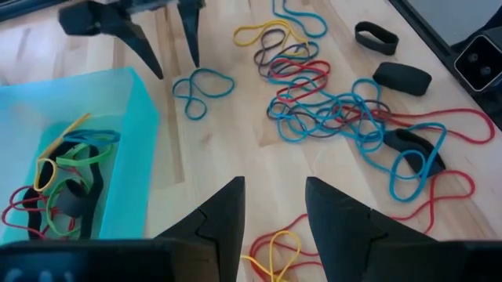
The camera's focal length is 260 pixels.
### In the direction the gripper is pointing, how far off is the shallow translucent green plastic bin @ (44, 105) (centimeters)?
Approximately 21.2 cm.

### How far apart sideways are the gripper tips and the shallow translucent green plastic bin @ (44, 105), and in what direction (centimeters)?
27.1 cm left.

